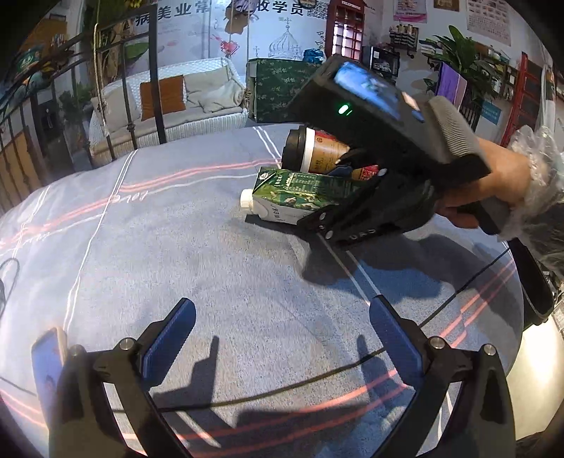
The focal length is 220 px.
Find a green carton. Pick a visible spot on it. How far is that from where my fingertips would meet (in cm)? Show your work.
Where the fingertips would meet: pixel (283, 293), depth: about 13.1 cm
Green carton: pixel (300, 197), depth: about 20.5 cm
Forward = object depth - fingertip depth = 20.5 - 13.1 = 7.4 cm
Right of the fingertips: about 1.6 cm
Down from the fingertips: about -7.3 cm
Distance = sqrt(forward^2 + right^2 + down^2) = sqrt(7.4^2 + 1.6^2 + (-7.3)^2) = 10.5 cm
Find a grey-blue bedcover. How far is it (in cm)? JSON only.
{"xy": [212, 254], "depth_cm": 20.4}
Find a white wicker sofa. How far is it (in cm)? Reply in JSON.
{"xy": [200, 124], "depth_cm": 111.4}
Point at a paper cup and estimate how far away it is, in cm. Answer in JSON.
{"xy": [317, 152], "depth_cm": 24.9}
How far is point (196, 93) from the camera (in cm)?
130.9
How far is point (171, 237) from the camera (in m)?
0.215
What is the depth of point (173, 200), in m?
0.263
